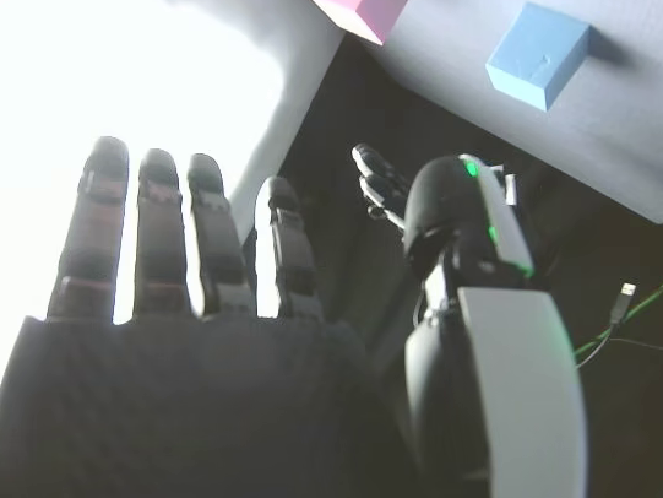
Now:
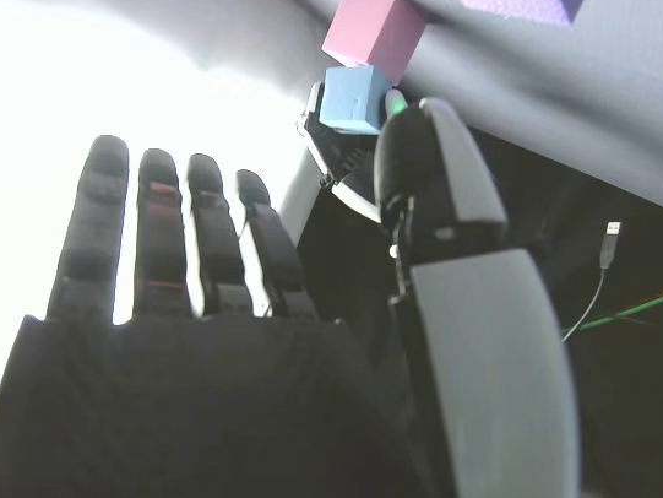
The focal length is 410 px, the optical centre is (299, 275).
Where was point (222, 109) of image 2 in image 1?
[187, 52]
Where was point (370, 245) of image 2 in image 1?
[330, 217]
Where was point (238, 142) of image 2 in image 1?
[202, 92]
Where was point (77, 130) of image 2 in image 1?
[20, 53]
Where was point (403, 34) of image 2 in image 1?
out of view
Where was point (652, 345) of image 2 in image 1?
[587, 330]
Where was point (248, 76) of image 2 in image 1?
[218, 19]
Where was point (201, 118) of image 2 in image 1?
[164, 58]
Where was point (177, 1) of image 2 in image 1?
out of view
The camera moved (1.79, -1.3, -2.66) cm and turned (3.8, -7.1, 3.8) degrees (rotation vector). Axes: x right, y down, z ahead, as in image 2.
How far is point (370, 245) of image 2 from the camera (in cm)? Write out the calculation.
Same point in image 1: (330, 217)
Lens distortion: small
Without the rotation = (330, 217) rotated by (-3.8, 7.1, -3.8) degrees = (378, 240)
Disparity in x = 378 - 370 = 8 px, too small to triangulate
Depth ~ 113.4 cm
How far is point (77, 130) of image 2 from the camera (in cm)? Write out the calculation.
Same point in image 1: (20, 53)
Lens distortion: too large to triangulate
Depth ~ 57.4 cm
